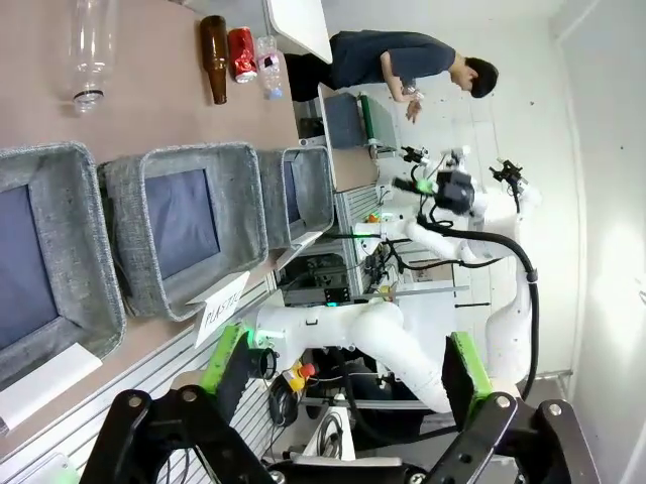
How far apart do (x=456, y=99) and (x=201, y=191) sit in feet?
10.267

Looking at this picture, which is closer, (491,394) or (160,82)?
(491,394)

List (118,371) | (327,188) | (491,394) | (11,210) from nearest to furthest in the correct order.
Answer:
(491,394) < (11,210) < (118,371) < (327,188)

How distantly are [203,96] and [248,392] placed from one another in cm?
76.2

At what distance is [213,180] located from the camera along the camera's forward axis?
2.127 feet

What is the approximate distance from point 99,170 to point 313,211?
26.58 inches

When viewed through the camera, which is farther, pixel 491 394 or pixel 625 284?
pixel 625 284

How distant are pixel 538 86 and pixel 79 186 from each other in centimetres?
366.6

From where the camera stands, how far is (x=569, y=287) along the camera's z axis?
315.3cm

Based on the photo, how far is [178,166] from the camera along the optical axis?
1.833 ft

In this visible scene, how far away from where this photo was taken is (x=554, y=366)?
3.411 meters

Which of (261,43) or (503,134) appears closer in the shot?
(261,43)

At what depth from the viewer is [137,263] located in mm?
414

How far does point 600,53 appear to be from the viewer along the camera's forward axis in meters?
2.064

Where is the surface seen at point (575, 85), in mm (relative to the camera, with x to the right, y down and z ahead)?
(2338, -1505, 2582)

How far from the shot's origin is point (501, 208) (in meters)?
0.781

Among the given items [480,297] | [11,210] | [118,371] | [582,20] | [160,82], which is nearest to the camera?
[11,210]

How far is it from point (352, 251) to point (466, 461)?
2002 millimetres

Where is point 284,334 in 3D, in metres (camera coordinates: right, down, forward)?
(-0.107, 0.236, 0.972)

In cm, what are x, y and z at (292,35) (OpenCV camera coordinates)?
(-10.5, -71.2, 108.9)

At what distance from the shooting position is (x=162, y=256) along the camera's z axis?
52.9 cm

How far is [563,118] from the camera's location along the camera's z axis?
2798mm

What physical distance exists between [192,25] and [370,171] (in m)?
2.260
